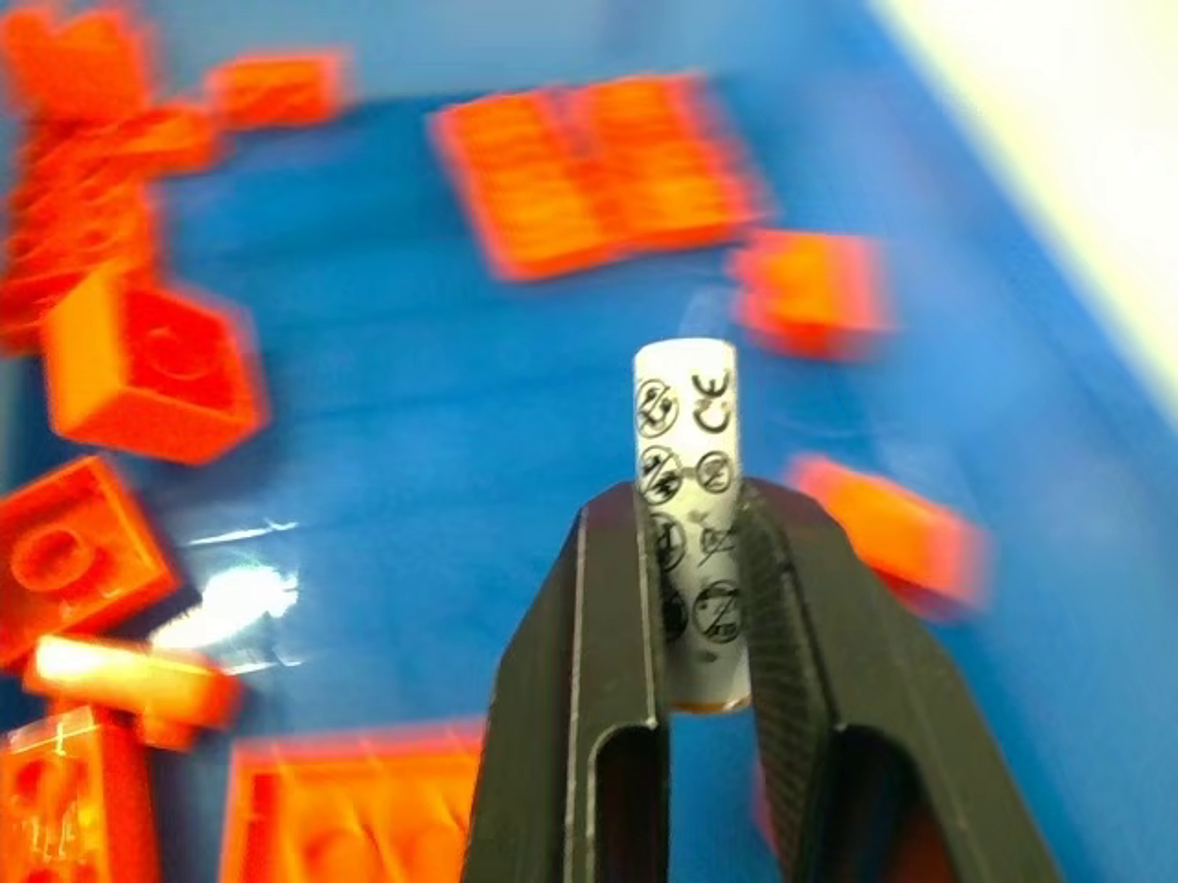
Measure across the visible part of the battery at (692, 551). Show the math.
True span ≈ 4.9 cm
Endpoints: (684, 340), (699, 709)
Apparent span = √((699 − 684)² + (709 − 340)²) = 369 px
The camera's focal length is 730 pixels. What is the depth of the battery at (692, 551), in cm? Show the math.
Distance from the camera = focal length × true span / apparent span = 730 × 4.9 / 369 = 9.7 cm
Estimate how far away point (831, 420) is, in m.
0.180
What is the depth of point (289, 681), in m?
0.145
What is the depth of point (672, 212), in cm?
20.7
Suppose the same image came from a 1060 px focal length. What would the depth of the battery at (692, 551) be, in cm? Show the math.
Distance from the camera = focal length × true span / apparent span = 1060 × 4.9 / 369 = 14.1 cm
